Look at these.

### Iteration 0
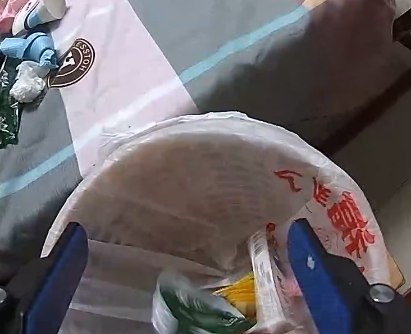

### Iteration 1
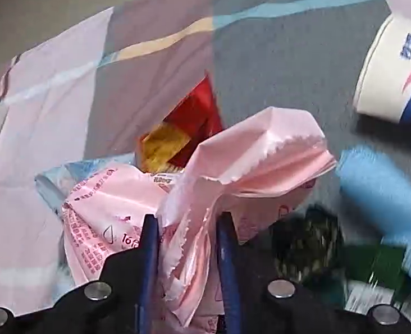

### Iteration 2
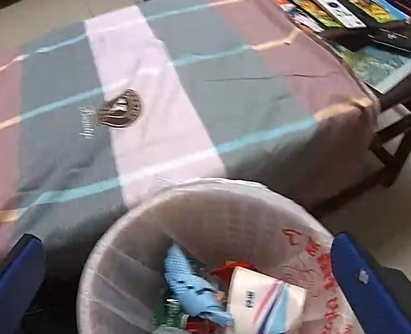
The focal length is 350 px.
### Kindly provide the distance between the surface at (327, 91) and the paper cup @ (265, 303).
0.334 meters

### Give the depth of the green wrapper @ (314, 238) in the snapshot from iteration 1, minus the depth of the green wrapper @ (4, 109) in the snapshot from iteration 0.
-0.233 meters

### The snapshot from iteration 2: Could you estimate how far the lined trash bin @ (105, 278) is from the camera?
0.364 meters

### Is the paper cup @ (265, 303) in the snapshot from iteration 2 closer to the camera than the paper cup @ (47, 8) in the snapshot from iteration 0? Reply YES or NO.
YES

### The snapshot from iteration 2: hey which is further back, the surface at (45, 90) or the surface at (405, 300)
The surface at (45, 90)

